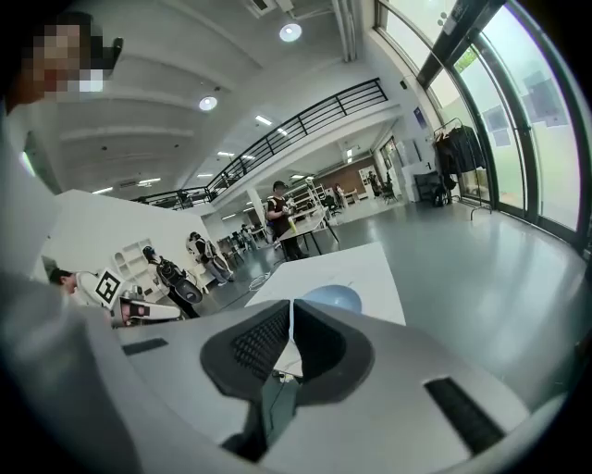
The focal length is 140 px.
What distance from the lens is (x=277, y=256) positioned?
3.801m

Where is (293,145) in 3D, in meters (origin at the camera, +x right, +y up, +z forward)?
(-0.026, 2.563, 3.692)

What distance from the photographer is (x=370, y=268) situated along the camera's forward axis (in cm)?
56.8

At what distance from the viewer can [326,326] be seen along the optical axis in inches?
2.54

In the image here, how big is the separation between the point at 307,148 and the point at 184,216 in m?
4.092

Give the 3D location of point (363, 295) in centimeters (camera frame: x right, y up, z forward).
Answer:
(24.5, -21.9, 44.3)

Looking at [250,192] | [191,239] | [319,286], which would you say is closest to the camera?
[319,286]

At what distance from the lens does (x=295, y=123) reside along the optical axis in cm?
367.1

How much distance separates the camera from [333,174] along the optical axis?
577.6 cm

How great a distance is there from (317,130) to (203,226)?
14.492 feet

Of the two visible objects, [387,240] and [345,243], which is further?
[345,243]

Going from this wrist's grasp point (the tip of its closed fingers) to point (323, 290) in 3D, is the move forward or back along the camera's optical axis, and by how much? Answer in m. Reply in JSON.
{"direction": "forward", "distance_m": 0.401}

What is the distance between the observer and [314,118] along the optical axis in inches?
137.74

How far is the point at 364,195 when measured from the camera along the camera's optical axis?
5483 mm

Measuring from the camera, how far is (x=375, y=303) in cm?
39.0

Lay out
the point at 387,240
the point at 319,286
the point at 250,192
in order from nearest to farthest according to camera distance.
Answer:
the point at 319,286
the point at 387,240
the point at 250,192

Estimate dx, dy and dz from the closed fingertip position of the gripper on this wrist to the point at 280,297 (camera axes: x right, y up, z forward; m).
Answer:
(-0.060, -0.258, 0.540)

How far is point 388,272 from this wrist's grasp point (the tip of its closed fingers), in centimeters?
54.5

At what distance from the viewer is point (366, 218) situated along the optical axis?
3831mm

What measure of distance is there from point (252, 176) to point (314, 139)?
240.7 centimetres

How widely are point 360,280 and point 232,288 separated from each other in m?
3.129

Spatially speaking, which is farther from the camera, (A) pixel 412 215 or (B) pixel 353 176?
(B) pixel 353 176

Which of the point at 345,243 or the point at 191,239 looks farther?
the point at 191,239

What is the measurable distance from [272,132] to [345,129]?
2.275 meters

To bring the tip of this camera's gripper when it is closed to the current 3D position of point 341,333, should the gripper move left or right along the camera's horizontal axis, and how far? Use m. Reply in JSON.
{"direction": "right", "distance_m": 0.029}

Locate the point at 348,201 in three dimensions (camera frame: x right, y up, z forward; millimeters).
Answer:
(2311, 1399, 5735)

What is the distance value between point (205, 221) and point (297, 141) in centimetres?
494.6
